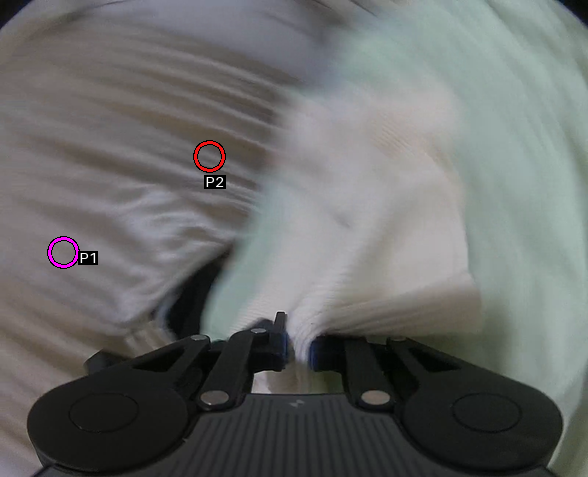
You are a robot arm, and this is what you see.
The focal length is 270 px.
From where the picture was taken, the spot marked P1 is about 27.5 inches away.
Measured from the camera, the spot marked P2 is 41.6 inches away.
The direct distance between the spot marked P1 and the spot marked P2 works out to 27.3 inches.
